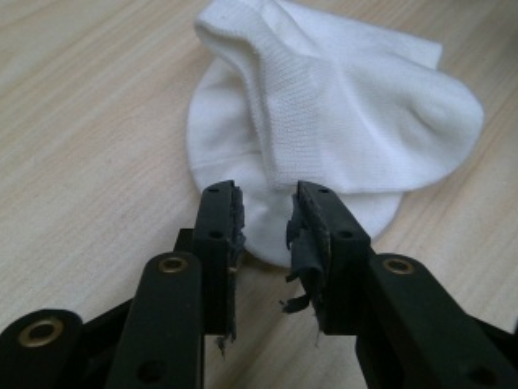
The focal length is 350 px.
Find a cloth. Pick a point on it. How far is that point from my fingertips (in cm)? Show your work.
Where the fingertips would meet: pixel (266, 218), depth ≈ 11.4 cm
Cloth: pixel (327, 107), depth ≈ 10.1 cm
Ahead = object depth - fingertip depth = 10.1 - 11.4 = -1.3 cm
Right of the fingertips ≈ 1.7 cm
Down from the fingertips ≈ -3.3 cm
Straight-line distance = √(ahead² + right² + down²) = √((-1.3)² + 1.7² + (-3.3)²) = 3.9 cm
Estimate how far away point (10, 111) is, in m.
0.131
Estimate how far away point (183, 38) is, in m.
0.149
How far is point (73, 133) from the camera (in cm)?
12.8
